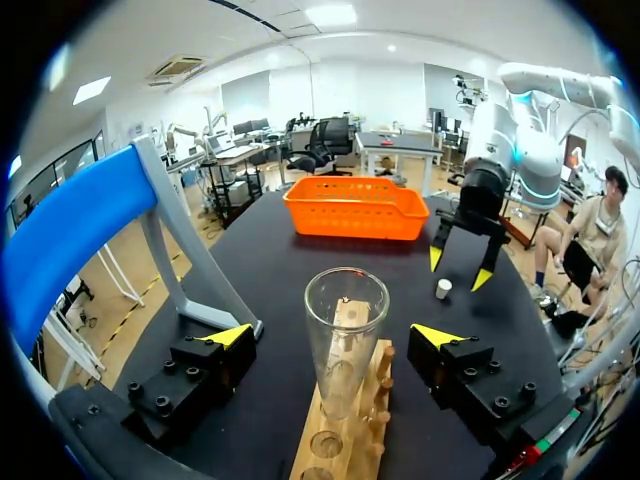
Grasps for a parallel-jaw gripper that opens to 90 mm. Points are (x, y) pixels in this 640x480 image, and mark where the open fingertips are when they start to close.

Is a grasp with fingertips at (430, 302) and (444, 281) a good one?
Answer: Yes

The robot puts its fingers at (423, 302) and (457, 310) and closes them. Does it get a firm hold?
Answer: No

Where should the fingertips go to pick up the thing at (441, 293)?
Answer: [[429, 287], [453, 298]]

